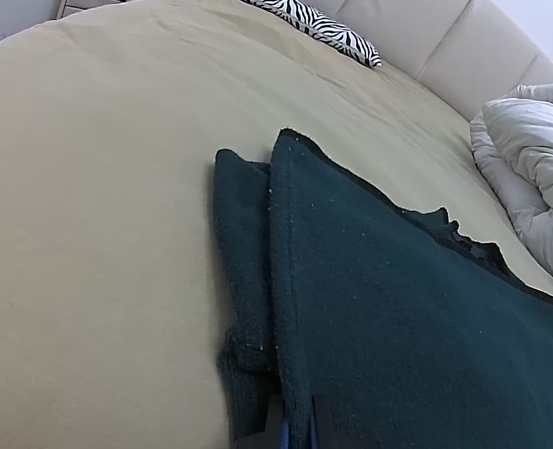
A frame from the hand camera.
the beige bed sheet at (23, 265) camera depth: 0.12 m
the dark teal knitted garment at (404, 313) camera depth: 0.18 m
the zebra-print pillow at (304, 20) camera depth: 1.12 m
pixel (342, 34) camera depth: 1.14 m
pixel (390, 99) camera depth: 0.86 m
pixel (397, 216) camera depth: 0.28 m
